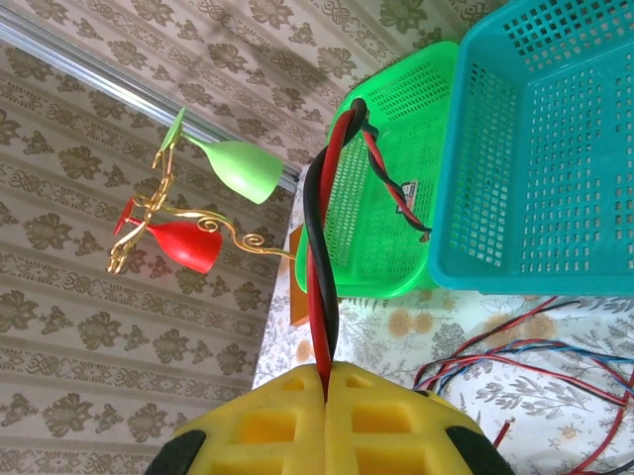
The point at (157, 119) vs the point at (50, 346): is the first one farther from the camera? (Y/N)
Y.

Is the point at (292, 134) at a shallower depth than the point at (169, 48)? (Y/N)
N.

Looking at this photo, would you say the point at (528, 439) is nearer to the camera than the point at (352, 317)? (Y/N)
Y.

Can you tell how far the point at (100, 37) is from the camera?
68.2 cm or so.

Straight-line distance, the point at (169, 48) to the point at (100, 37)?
Roughly 12.7 cm.

